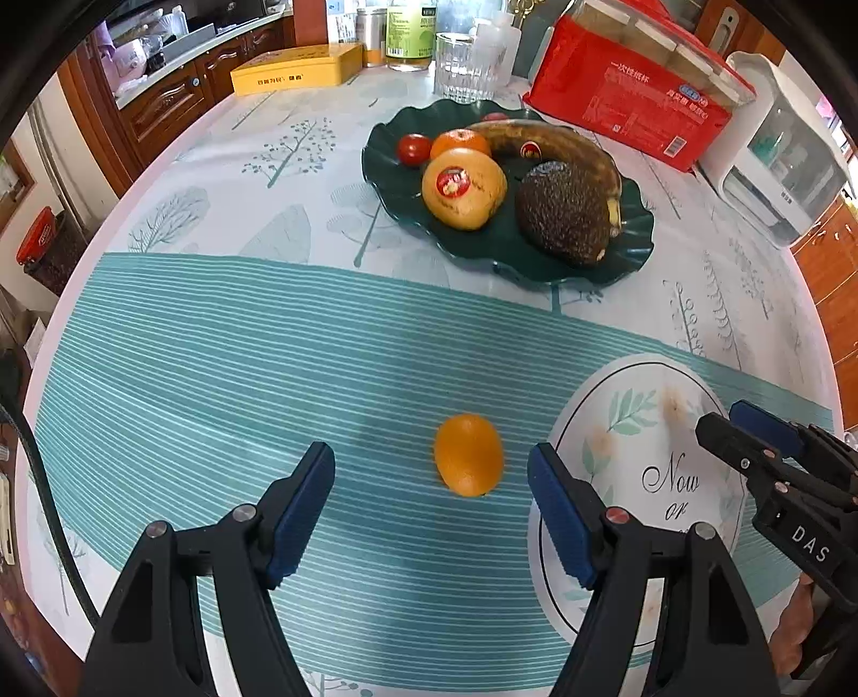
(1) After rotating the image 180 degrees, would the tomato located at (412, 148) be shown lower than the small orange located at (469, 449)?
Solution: yes
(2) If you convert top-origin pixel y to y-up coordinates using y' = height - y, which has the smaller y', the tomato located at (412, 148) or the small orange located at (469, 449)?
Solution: the small orange
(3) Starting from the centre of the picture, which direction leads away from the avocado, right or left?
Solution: left
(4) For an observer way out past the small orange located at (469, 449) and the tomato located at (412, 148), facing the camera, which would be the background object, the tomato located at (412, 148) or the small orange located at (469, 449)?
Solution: the small orange
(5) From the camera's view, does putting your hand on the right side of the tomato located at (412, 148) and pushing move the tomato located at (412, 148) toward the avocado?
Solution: no
